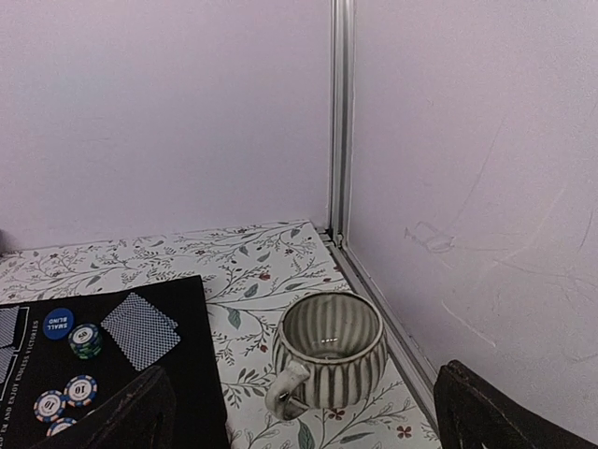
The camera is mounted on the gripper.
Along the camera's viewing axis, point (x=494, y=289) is 23.4 centimetres out.
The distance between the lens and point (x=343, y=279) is 42.3 centimetres.
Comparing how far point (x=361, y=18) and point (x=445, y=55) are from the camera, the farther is point (x=361, y=18).
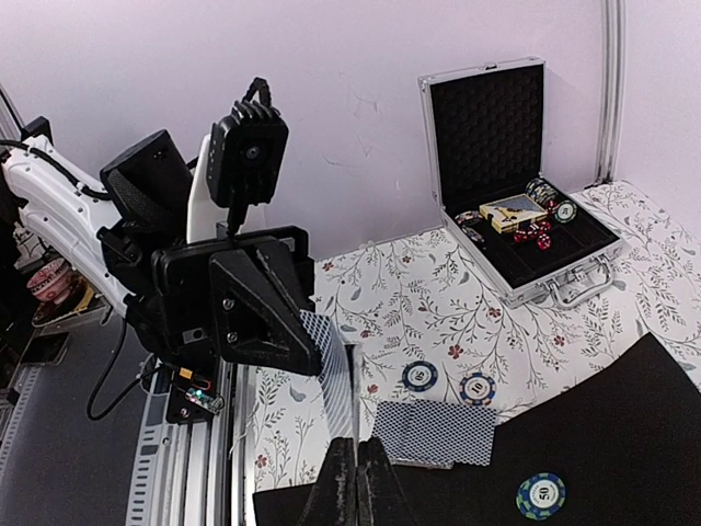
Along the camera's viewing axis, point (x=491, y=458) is 30.6 centimetres out.
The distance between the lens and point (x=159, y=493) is 33.8 centimetres.
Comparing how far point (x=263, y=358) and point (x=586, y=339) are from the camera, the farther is point (x=586, y=339).
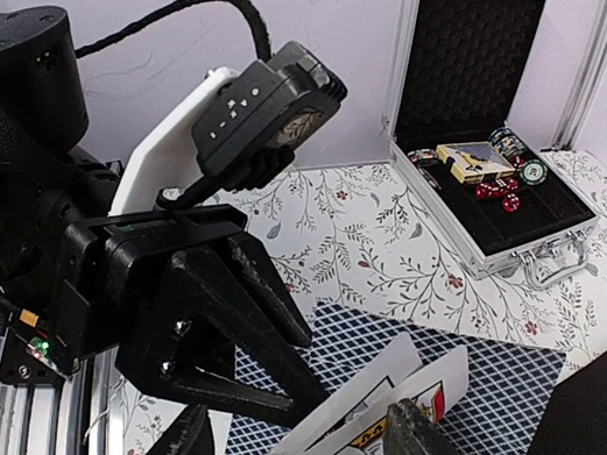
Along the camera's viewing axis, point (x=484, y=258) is 34.9 centimetres out.
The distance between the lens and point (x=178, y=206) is 15.4 centimetres.
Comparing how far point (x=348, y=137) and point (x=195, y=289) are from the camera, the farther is point (x=348, y=137).
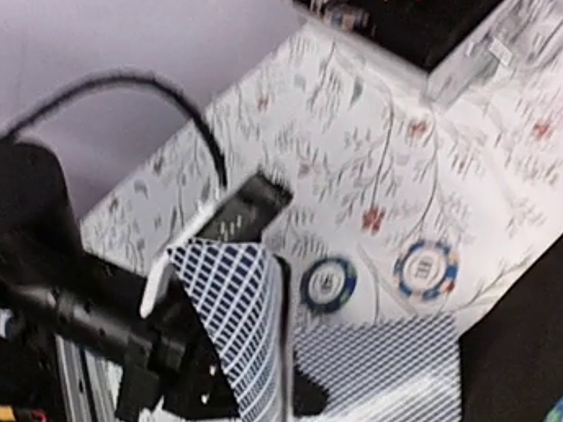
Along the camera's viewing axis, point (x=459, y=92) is 37.5 centimetres out.
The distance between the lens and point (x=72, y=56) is 51.8 centimetres.
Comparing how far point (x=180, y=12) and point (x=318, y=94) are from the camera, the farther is point (x=180, y=12).
